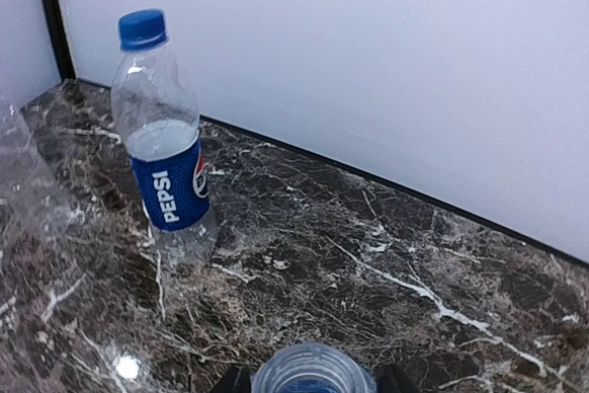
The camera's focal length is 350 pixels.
Horizontal direction the label must be moved in the image to align with the gripper: right.
With respect to the blue cap located at (x=143, y=28), the fingertips show up on the right side of the frame.
Toward the blue cap located at (x=143, y=28), the label must move in the image in this vertical direction: up.
The way the bottle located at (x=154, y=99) must go, vertically in the frame, to land at the blue cap located at (x=143, y=28) is up.
For the bottle to be centred across the width of the image, it must move to the right.
